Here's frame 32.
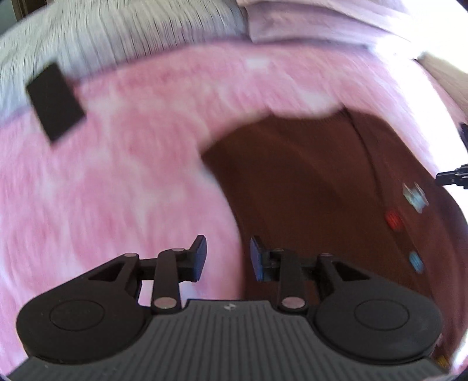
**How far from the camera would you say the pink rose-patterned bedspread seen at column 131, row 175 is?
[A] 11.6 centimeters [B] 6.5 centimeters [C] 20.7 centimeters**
C

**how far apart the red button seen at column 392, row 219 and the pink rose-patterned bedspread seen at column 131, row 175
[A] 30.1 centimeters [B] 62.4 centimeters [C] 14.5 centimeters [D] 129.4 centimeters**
A

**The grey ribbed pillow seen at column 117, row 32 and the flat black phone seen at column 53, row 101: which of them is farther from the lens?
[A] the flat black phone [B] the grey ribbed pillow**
B

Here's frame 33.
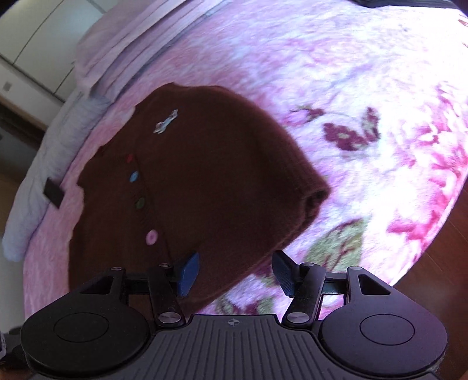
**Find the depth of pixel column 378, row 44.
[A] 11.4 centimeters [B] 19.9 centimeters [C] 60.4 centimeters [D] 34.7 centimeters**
B

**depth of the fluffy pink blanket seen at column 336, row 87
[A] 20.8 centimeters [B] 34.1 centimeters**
A

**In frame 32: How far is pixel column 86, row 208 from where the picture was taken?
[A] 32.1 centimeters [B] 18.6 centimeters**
B

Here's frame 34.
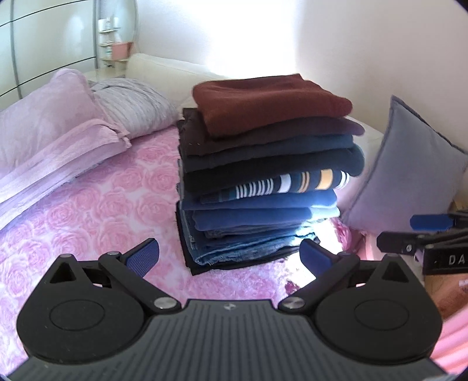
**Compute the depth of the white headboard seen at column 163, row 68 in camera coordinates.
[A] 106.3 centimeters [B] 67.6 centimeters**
A

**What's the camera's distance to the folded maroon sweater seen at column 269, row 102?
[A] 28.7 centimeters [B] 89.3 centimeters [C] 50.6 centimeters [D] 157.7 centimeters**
A

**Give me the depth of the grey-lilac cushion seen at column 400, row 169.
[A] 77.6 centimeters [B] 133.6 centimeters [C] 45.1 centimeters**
C

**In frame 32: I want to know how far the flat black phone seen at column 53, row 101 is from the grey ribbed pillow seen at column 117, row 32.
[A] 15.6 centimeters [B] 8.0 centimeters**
A

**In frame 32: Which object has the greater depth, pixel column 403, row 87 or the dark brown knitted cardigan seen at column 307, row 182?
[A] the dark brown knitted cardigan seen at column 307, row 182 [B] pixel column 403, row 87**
B

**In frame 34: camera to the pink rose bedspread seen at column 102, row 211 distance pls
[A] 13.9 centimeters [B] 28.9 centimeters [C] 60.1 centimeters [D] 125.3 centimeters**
C

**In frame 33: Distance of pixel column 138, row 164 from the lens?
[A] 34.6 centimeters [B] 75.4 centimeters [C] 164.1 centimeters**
A

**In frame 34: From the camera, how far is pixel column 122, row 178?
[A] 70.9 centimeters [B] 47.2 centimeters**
A

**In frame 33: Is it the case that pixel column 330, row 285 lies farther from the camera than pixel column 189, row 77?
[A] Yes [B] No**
B

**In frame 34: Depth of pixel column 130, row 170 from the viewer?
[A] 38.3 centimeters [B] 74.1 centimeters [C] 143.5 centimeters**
B

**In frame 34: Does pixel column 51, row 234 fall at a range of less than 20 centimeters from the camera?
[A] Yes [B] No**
B

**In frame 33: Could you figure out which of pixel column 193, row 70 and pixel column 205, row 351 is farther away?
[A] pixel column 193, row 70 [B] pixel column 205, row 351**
A

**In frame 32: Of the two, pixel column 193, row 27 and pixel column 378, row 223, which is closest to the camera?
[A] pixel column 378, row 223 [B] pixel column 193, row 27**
A

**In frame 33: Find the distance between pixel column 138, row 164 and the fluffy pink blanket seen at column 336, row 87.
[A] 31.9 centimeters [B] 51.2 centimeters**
A

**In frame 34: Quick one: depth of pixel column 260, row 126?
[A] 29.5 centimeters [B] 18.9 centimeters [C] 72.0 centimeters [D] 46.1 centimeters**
A

